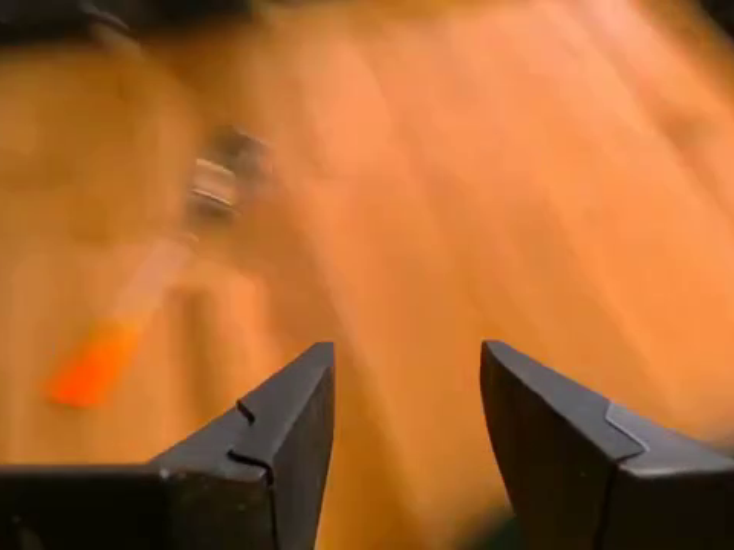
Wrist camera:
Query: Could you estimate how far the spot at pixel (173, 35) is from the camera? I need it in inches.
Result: 14.2 inches
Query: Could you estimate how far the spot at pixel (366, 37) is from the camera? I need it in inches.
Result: 14.1 inches
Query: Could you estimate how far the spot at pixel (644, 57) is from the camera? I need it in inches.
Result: 13.9 inches
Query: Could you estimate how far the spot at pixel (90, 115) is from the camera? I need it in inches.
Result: 12.8 inches
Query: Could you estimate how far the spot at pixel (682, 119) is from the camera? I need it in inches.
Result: 12.8 inches
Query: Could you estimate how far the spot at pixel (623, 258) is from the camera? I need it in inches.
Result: 10.9 inches
